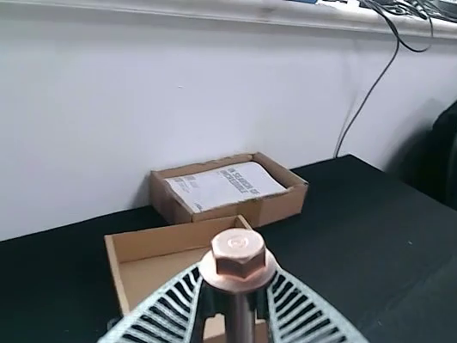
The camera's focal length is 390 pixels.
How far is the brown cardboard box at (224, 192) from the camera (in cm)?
53.9
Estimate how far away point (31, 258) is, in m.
0.400
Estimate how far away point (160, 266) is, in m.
0.421
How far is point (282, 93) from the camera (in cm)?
62.2
